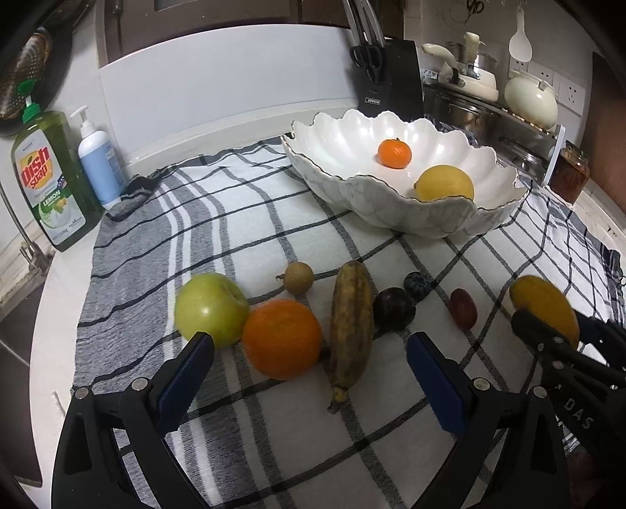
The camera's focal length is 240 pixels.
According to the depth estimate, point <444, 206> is 14 centimetres from the camera.
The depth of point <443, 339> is 15 centimetres.
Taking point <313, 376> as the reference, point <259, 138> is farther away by 28 centimetres.
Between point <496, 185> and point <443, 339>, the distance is 22 centimetres.
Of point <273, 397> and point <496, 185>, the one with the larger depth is point <496, 185>.
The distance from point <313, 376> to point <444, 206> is 14 centimetres.
